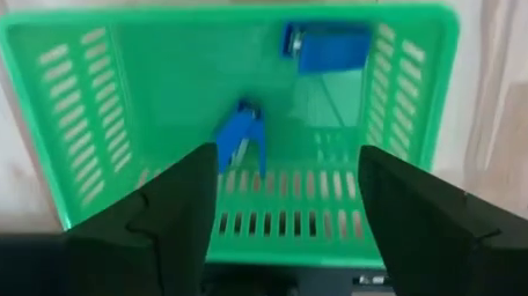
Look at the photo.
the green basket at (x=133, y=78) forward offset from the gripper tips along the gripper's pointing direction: 8.5 centimetres.
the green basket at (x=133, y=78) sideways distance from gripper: Left by 7.1 centimetres.
